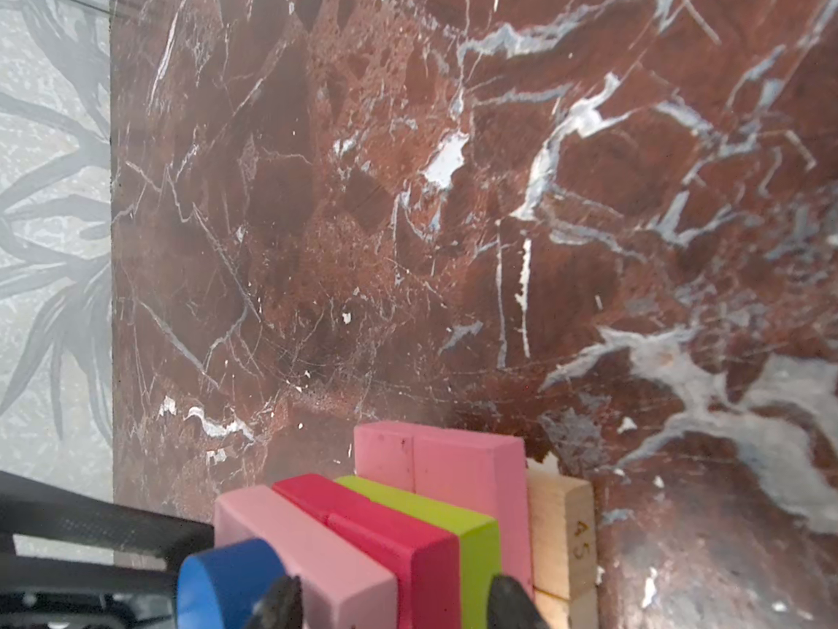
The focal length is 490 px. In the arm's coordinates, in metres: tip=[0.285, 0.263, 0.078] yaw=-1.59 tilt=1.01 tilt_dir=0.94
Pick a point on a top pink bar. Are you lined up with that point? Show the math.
Top pink bar: at (466, 470)
Spot straight below the gripper: (382, 599)
Offset right in the image ≈ -0.012 m, after correcting for the viewing angle (in raw pixels, the point is right of the landing spot)
Offset up in the image ≈ 0.015 m
Image right, in the arm's axes = (cos(yaw), sin(yaw)) = (cos(-1.59), sin(-1.59)) = (-0.019, -1.000)
Image up, in the arm's axes = (-sin(yaw), cos(yaw)) = (1.000, -0.019)
Move = offset right · image right + offset up · image up = -0.012 · (-0.019, -1.000) + 0.015 · (1.000, -0.019) = (0.015, 0.012) m
Goal = tip + move = (0.285, 0.263) + (0.015, 0.012) = (0.300, 0.275) m
Length of the move = √(0.015² + 0.012²) = 0.019 m
Lined up (within 0.02 m)? 0.019 < 0.02, so yes
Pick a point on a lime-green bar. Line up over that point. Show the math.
Lime-green bar: at (476, 527)
Spot straight below the gripper: (382, 599)
Offset right in the image ≈ -0.001 m
Offset up in the image ≈ 0.006 m
Image right, in the arm's axes = (cos(yaw), sin(yaw)) = (cos(-1.59), sin(-1.59)) = (-0.019, -1.000)
Image up, in the arm's axes = (-sin(yaw), cos(yaw)) = (1.000, -0.019)
Move = offset right · image right + offset up · image up = -0.001 · (-0.019, -1.000) + 0.006 · (1.000, -0.019) = (0.006, 0.001) m
Goal = tip + move = (0.285, 0.263) + (0.006, 0.001) = (0.291, 0.264) m
Length of the move = √(0.006² + 0.001²) = 0.006 m
Lined up already (within 0.02 m)? 0.006 < 0.02, so yes
